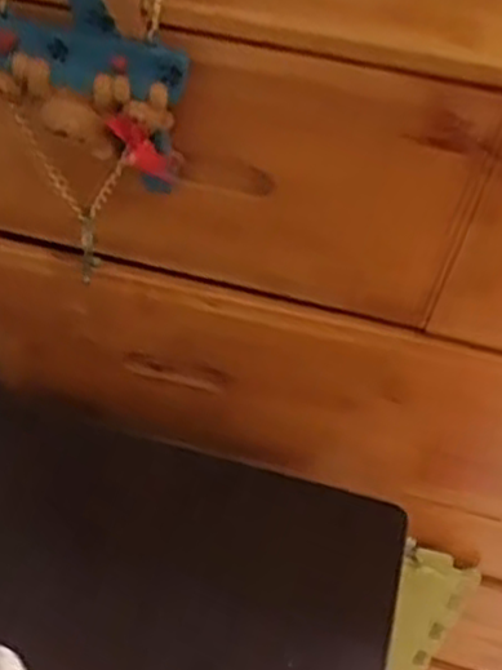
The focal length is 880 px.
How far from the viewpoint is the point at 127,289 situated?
760 mm

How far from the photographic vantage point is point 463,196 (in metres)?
0.659

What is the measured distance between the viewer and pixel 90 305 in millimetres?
778

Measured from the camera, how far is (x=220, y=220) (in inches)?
27.63

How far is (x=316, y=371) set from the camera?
787mm

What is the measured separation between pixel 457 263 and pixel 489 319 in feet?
0.179

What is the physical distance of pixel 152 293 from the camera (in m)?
0.757

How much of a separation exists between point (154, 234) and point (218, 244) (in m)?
0.051

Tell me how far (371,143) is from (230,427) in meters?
0.325

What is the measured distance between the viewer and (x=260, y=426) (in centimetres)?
85.3

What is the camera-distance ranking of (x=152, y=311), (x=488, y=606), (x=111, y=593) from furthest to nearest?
(x=488, y=606) > (x=152, y=311) > (x=111, y=593)

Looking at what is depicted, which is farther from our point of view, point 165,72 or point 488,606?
point 488,606

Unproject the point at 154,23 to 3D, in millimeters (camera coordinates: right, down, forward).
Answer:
(-64, -194, 593)

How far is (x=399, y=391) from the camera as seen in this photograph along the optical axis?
78.5 centimetres

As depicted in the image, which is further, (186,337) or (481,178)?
(186,337)

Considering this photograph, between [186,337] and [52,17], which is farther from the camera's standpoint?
[186,337]

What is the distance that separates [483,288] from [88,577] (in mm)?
370

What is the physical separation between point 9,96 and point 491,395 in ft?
1.454

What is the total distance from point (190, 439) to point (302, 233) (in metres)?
0.278

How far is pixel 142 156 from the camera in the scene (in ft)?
2.072

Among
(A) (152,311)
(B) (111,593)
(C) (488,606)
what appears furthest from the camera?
(C) (488,606)

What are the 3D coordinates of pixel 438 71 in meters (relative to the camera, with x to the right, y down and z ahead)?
(0.111, -0.157, 0.594)

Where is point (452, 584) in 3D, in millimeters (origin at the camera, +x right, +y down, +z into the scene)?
(210, 263, 938)
